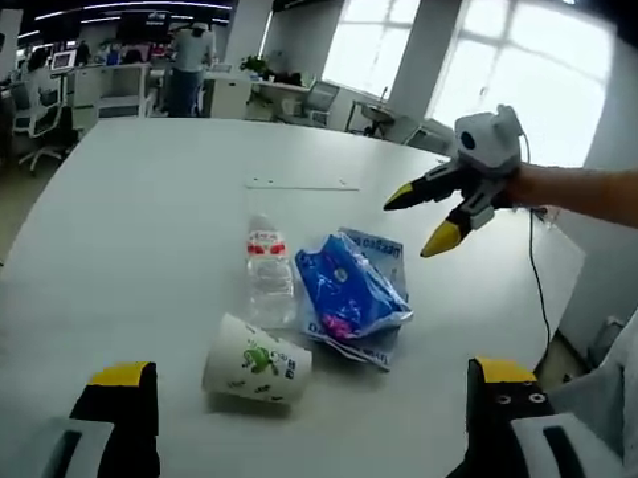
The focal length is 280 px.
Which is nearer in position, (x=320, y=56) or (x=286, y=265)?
(x=286, y=265)

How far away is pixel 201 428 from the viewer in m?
0.18

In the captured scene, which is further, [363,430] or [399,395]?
[399,395]

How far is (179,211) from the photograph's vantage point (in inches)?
16.73

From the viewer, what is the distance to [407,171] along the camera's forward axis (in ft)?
3.30

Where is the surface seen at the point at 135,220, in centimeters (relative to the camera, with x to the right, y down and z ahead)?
(-28.8, -3.0, 37.1)

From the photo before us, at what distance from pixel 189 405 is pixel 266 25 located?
6.49 metres

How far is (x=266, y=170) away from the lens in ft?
2.15

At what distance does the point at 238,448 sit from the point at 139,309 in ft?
0.60

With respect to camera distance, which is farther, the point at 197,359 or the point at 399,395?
the point at 399,395

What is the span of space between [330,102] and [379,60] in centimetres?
115.5

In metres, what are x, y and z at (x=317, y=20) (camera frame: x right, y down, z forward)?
(-0.010, -4.270, 4.228)

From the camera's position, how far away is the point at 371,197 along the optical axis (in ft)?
2.23

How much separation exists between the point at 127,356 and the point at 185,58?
277.0 cm

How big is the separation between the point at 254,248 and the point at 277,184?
304mm

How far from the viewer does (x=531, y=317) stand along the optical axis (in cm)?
44.5

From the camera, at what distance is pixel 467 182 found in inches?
12.76

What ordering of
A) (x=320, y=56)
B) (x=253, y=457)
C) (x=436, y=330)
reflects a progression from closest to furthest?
(x=253, y=457), (x=436, y=330), (x=320, y=56)

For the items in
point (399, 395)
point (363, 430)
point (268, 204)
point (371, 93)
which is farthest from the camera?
point (371, 93)

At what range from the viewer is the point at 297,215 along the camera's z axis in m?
0.51

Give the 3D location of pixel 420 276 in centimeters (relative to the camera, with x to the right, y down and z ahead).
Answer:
(17.6, 6.4, 45.9)

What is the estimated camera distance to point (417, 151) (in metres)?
1.47

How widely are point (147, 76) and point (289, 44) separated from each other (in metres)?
4.39
